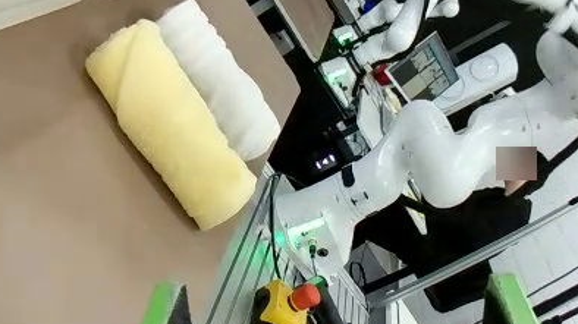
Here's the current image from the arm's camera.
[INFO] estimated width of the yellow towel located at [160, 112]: 8 centimeters.
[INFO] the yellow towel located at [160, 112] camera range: 49 centimeters.
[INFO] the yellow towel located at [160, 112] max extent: 21 centimeters.
